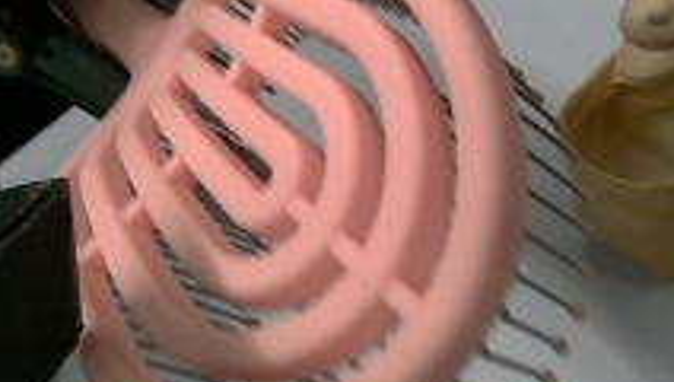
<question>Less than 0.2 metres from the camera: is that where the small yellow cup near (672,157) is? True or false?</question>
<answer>False</answer>
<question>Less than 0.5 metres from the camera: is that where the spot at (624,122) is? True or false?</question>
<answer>True</answer>
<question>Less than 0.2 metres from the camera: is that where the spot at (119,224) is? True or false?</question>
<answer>True</answer>
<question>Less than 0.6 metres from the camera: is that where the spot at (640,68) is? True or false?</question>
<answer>True</answer>
